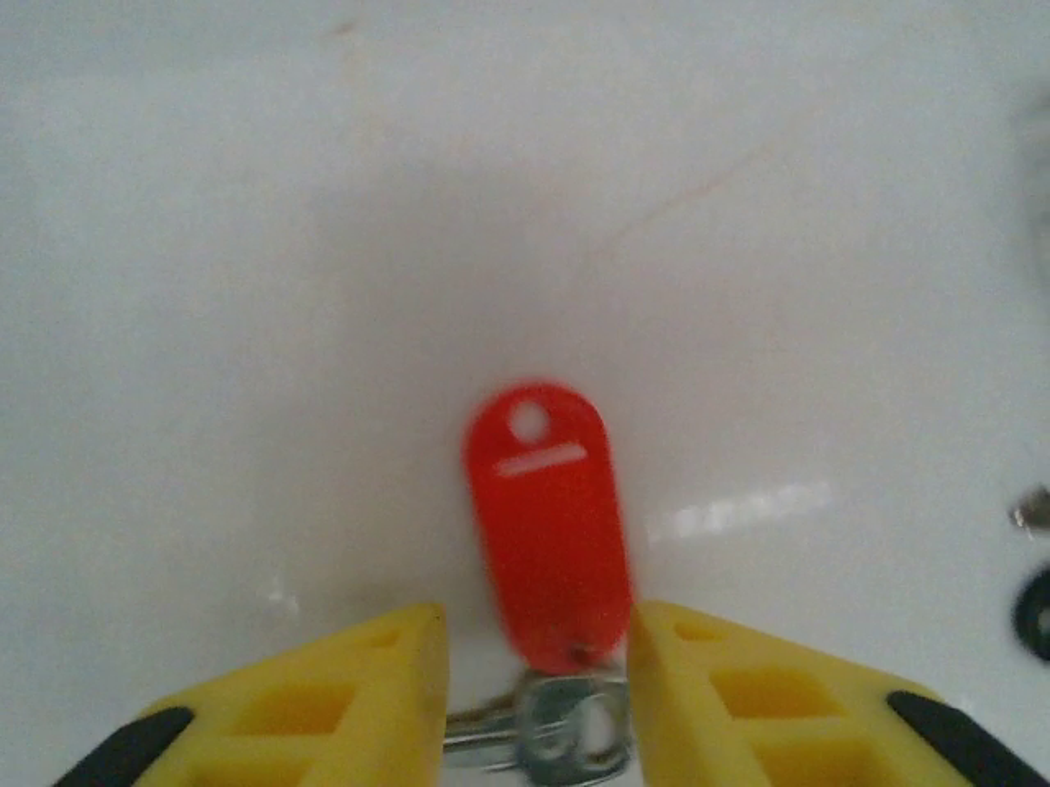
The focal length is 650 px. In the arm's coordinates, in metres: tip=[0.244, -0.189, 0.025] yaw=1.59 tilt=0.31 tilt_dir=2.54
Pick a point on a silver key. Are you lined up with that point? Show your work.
Silver key: pixel (534, 730)
Going straight down, the gripper lands at: (530, 614)
Error right in the picture ≈ 0.001 m
Error up in the picture ≈ -0.023 m
Picture right, in the arm's axes = (cos(yaw), sin(yaw)) = (cos(1.59), sin(1.59)) = (-0.019, 1.000)
Picture up, in the arm's axes = (-sin(yaw), cos(yaw)) = (-1.000, -0.019)
Move = error right × picture right + error up × picture up = 0.001 × (-0.019, 1.000) + (-0.023) × (-1.000, -0.019) = (0.023, 0.001) m
Target = tip + move = (0.244, -0.189) + (0.023, 0.001) = (0.267, -0.188) m
Distance to move = √(0.023² + 0.001²) = 0.023 m
Lined up (within 0.02 m)? 0.023 ≥ 0.02, so no
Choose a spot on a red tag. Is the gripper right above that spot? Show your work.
Red tag: pixel (537, 459)
Going straight down, the gripper lands at: (530, 614)
Error right in the picture ≈ 0.001 m
Error up in the picture ≈ 0.024 m
Picture right, in the arm's axes = (cos(yaw), sin(yaw)) = (cos(1.59), sin(1.59)) = (-0.019, 1.000)
Picture up, in the arm's axes = (-sin(yaw), cos(yaw)) = (-1.000, -0.019)
Move = error right × picture right + error up × picture up = 0.001 × (-0.019, 1.000) + 0.024 × (-1.000, -0.019) = (-0.024, 0.001) m
Target = tip + move = (0.244, -0.189) + (-0.024, 0.001) = (0.220, -0.188) m
Distance to move = √((-0.024)² + 0.001²) = 0.024 m
Lined up (within 0.02 m)? 0.024 ≥ 0.02, so no
